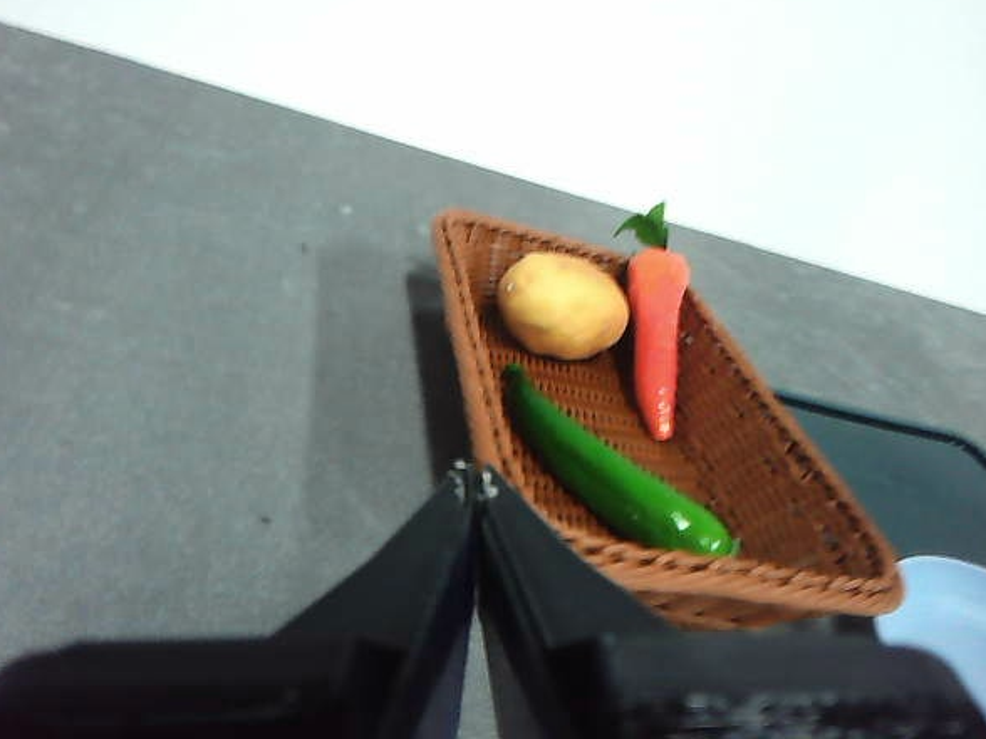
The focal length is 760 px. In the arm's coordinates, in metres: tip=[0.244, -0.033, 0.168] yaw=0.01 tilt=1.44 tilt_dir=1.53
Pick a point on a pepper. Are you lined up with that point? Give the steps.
Pepper: at (617, 473)
Spot straight below the gripper: below the picture
Gap right in the picture ≈ 0.111 m
Gap up in the picture ≈ 0.181 m
Picture right, in the arm's axes = (cos(yaw), sin(yaw)) = (cos(0.01), sin(0.01)) = (1.000, 0.010)
Picture up, in the arm's axes = (-sin(yaw), cos(yaw)) = (-0.010, 1.000)
Move = gap right × picture right + gap up × picture up = 0.111 × (1.000, 0.010) + 0.181 × (-0.010, 1.000) = (0.109, 0.182) m
Target = tip + move = (0.244, -0.033) + (0.109, 0.182) = (0.353, 0.149) m
Distance to move = √(0.109² + 0.182²) = 0.212 m
Lined up (within 0.02 m)? 0.212 ≥ 0.02, so no
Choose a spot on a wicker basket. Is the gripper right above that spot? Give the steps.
Wicker basket: at (799, 580)
Spot straight below the gripper: below the picture
Gap right in the picture ≈ 0.171 m
Gap up in the picture ≈ 0.119 m
Picture right, in the arm's axes = (cos(yaw), sin(yaw)) = (cos(0.01), sin(0.01)) = (1.000, 0.010)
Picture up, in the arm's axes = (-sin(yaw), cos(yaw)) = (-0.010, 1.000)
Move = gap right × picture right + gap up × picture up = 0.171 × (1.000, 0.010) + 0.119 × (-0.010, 1.000) = (0.170, 0.121) m
Target = tip + move = (0.244, -0.033) + (0.170, 0.121) = (0.414, 0.088) m
Distance to move = √(0.170² + 0.121²) = 0.209 m
Lined up (within 0.02 m)? 0.209 ≥ 0.02, so no
